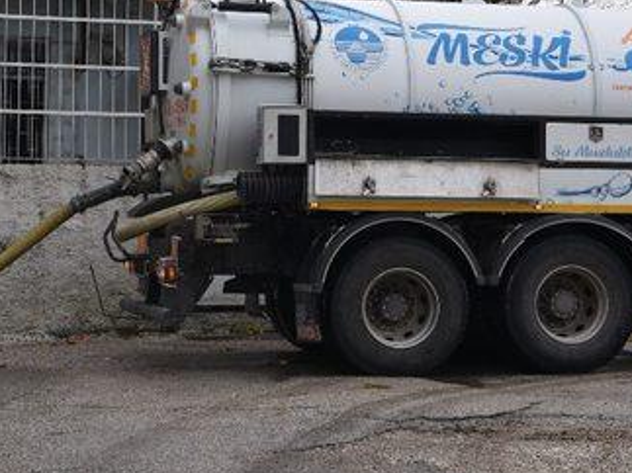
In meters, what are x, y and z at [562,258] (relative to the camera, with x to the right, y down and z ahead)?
(1.83, 0.17, 11.86)

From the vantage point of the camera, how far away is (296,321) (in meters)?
11.7

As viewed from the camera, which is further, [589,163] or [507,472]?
[589,163]

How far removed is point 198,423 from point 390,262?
253 cm

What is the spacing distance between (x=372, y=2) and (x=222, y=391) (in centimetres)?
318

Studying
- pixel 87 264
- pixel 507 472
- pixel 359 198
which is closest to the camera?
pixel 507 472

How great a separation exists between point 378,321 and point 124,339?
12.5 ft

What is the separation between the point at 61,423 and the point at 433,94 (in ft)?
12.4

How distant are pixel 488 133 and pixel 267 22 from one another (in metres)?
1.84

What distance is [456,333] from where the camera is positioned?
11665mm

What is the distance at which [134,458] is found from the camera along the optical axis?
8.35 m

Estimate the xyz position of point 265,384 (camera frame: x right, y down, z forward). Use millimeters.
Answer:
(-362, 1052, 11437)

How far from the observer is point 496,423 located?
9.49 m

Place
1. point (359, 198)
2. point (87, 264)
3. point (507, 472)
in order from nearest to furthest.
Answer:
point (507, 472), point (359, 198), point (87, 264)

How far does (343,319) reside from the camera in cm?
1149

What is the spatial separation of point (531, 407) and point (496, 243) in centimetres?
208

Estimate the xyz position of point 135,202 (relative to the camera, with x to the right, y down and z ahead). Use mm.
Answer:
(-1611, -307, 14336)

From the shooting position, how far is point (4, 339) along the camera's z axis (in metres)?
14.5

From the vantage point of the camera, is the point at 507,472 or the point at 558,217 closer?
the point at 507,472

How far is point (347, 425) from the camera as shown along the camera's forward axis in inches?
368

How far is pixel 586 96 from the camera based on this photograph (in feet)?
38.9

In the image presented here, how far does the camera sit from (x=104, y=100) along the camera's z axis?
15035 millimetres

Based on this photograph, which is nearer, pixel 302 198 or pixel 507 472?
pixel 507 472
